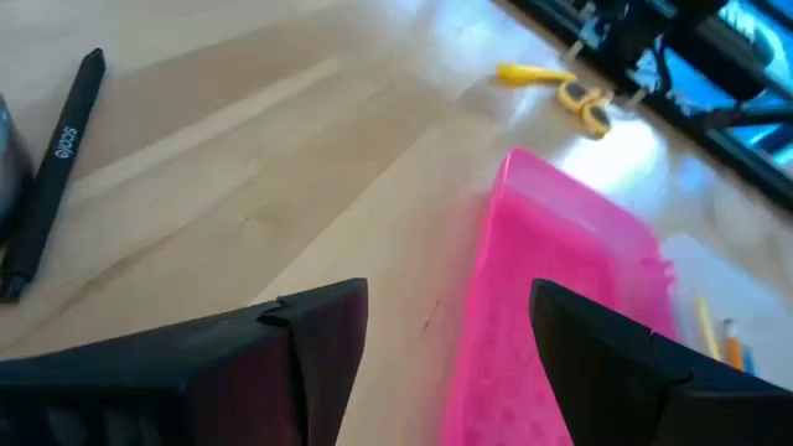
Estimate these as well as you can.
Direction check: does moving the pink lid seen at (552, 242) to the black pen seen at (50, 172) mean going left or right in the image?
left

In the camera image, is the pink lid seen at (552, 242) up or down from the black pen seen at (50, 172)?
down

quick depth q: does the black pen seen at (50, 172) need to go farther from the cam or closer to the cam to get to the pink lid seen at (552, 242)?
farther

